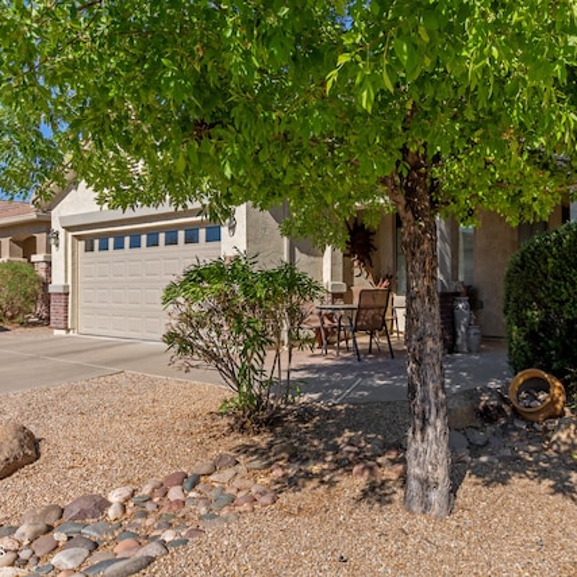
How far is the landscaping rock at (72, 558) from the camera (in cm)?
297.5
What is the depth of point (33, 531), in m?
3.287
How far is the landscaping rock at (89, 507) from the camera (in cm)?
354.1
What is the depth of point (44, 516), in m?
3.439
